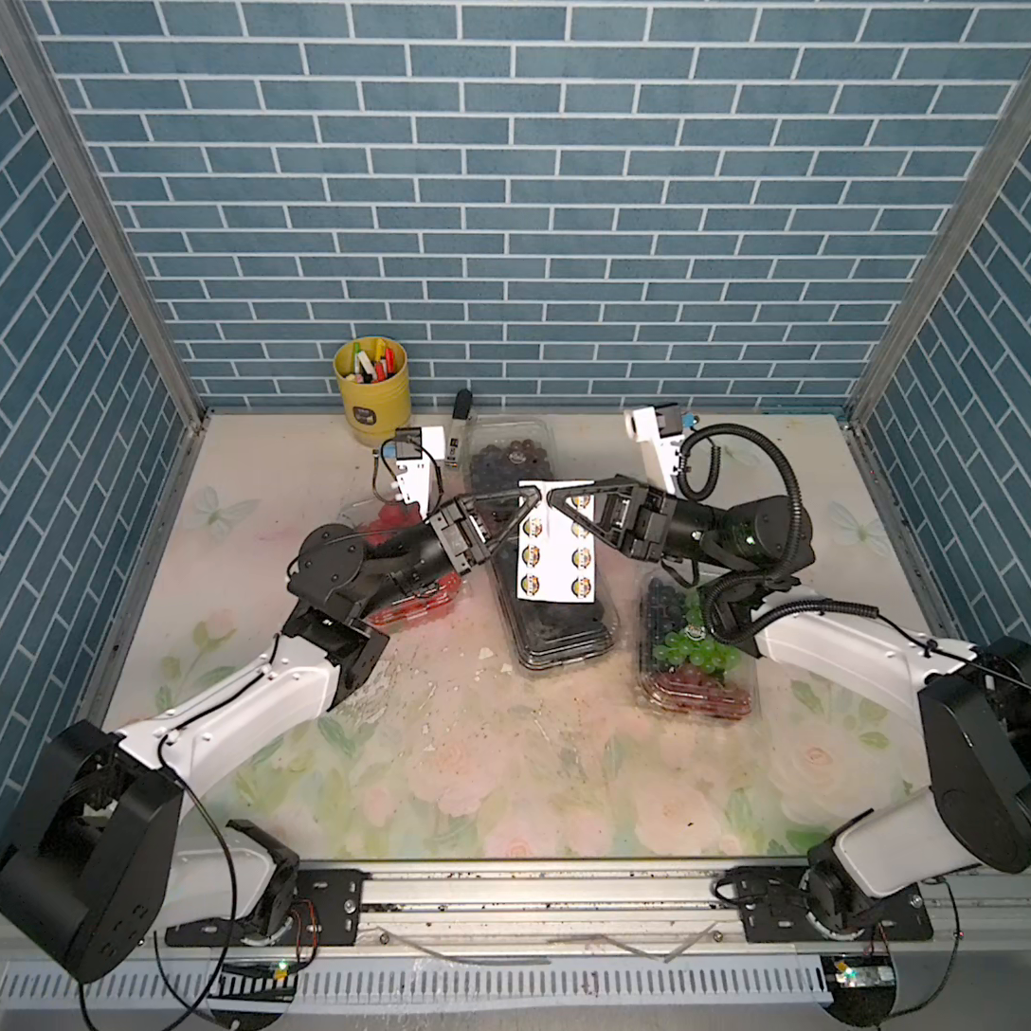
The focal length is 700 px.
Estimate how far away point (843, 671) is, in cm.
56.2
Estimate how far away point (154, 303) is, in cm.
109.1
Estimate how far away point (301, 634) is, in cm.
61.5
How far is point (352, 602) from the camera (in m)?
0.60
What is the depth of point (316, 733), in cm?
87.8
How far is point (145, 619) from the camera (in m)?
0.98
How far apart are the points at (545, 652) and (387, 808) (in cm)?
26.0
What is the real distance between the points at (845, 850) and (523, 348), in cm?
81.6
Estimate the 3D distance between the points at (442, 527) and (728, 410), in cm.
82.5
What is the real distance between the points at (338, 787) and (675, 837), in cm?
39.9
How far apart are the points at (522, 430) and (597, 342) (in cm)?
20.5
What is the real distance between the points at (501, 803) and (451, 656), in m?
0.20
